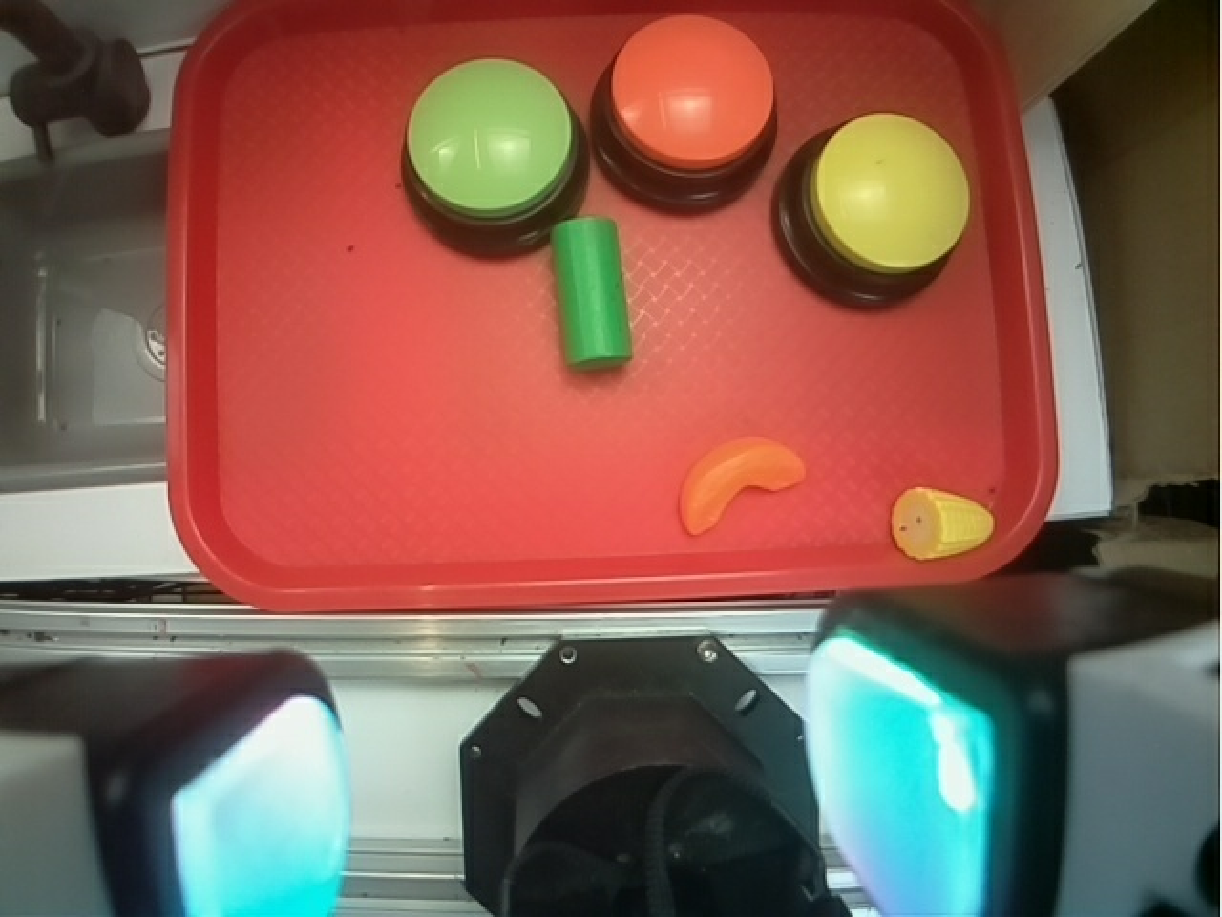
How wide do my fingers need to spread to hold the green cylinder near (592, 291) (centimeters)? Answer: Close to 3.0 centimeters.
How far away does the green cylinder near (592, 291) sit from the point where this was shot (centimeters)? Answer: It's roughly 27.0 centimeters from the lens.
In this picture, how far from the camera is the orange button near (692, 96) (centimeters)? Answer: Around 26.5 centimeters.
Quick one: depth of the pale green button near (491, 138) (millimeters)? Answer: Roughly 261 millimeters.
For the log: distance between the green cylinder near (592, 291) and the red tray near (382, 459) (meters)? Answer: My estimate is 0.122 meters.
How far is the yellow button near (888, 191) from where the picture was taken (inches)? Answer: 10.5 inches, roughly.
